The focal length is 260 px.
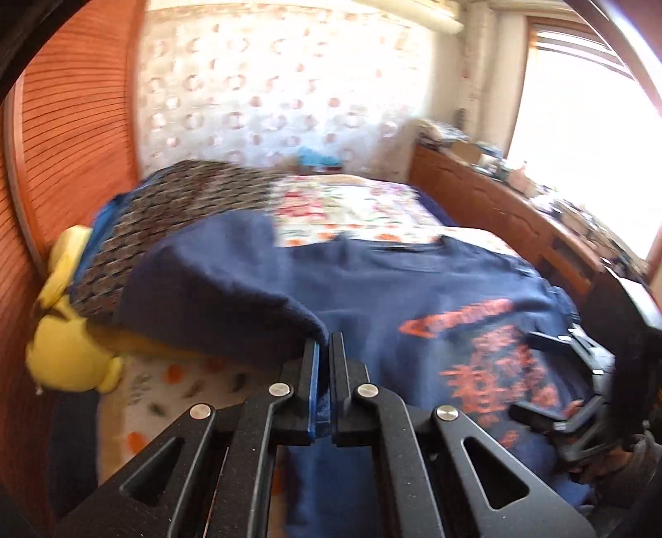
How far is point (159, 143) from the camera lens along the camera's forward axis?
1.469 metres

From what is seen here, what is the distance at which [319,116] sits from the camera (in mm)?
1740

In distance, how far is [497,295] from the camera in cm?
33.0

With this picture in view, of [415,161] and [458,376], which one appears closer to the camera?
[458,376]

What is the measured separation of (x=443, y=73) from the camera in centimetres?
159.2

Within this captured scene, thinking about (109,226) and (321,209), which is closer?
(109,226)

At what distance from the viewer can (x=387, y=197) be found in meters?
1.349

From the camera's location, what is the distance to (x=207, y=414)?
59 mm

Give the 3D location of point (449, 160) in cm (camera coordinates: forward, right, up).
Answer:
(168.1, 98.1, 92.3)

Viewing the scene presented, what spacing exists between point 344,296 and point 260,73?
1939 millimetres

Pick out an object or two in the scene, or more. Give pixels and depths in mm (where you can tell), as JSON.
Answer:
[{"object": "wooden cabinet", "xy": [497, 215], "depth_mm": 1361}, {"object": "yellow plush toy", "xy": [66, 352]}, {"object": "patterned pillow", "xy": [178, 207], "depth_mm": 228}, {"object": "orange-print sheet", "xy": [166, 393], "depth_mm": 172}]

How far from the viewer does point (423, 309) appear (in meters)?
0.289

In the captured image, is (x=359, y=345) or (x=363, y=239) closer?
(x=359, y=345)

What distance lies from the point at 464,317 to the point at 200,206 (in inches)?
13.06

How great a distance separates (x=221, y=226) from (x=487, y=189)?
70.59 inches

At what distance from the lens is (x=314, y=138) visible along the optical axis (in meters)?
1.846

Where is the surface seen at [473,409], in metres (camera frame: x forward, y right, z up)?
(0.194, 0.144, -0.126)

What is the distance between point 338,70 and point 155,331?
2.150 m
